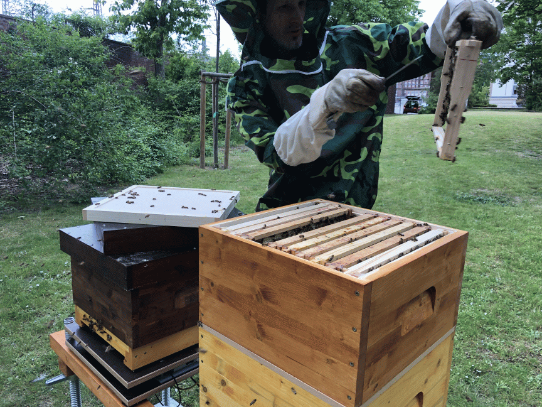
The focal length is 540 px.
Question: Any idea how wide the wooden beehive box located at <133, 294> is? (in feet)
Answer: 1.4 ft

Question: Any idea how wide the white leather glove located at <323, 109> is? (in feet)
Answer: 0.4 ft

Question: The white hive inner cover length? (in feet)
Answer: 1.6 ft

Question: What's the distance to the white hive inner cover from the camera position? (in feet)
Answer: 5.4 ft

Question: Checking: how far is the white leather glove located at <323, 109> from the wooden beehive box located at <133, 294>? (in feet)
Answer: 2.5 ft

